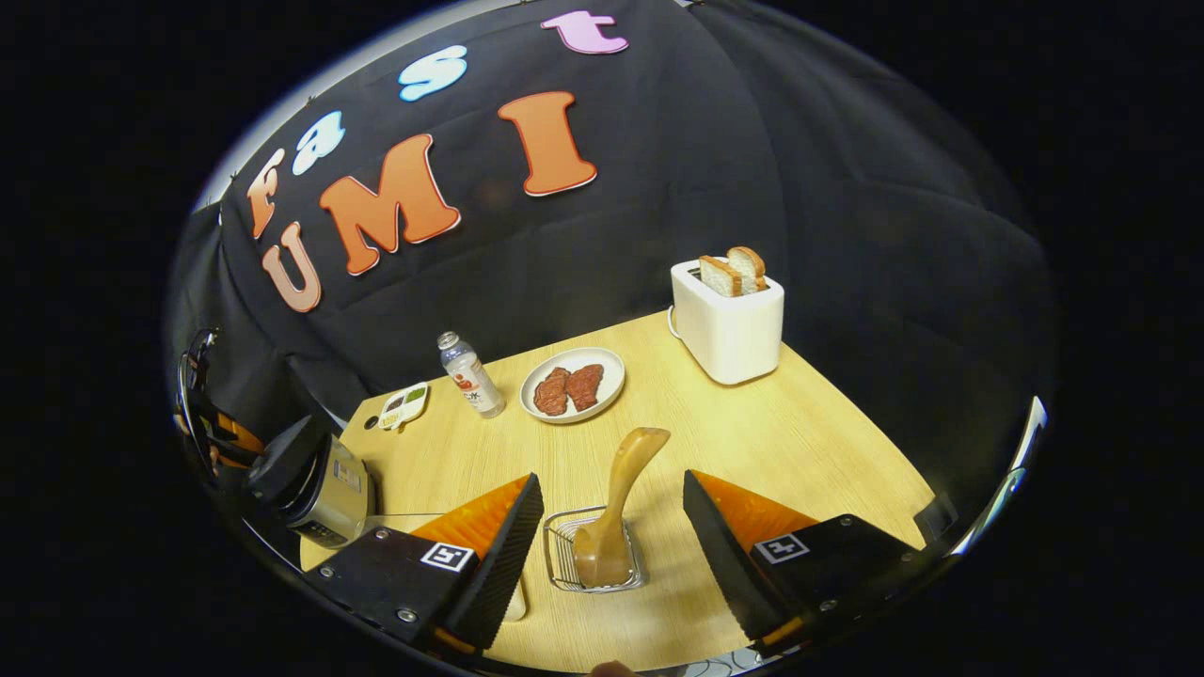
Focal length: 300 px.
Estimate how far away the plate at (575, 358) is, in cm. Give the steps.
Actual span ~ 20.9 cm
Edge pixels: (521, 403), (625, 368)
Apparent span = sqrt((625 - 521)**2 + (403 - 368)**2) = 110 px
Distance from the camera = focal length * actual span / apparent span = 300 * 20.9 / 110 = 57.0 cm
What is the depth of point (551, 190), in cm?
58.8
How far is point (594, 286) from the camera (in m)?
0.73
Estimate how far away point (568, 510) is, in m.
0.33
